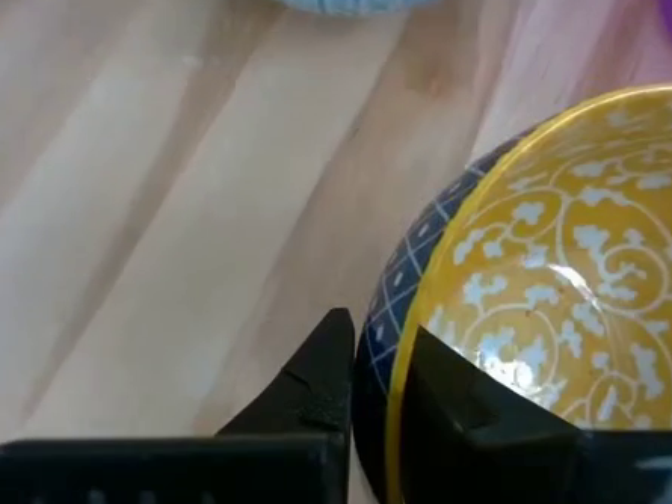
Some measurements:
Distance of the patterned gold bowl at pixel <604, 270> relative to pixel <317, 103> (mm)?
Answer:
As the crow flies, pixel <317, 103> to the patterned gold bowl at pixel <604, 270> is 103 millimeters.
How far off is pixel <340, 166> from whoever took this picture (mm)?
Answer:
From the lens, pixel <340, 166> is about 164 millimeters away.
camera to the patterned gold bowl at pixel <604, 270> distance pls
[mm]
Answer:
The patterned gold bowl at pixel <604, 270> sits 128 millimeters from the camera.
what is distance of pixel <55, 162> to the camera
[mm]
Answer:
Relative to the camera, pixel <55, 162> sits at a depth of 161 millimeters.
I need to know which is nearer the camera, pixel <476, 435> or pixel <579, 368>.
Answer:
Looking at pixel <476, 435> and pixel <579, 368>, what sits nearer the lens is pixel <476, 435>.
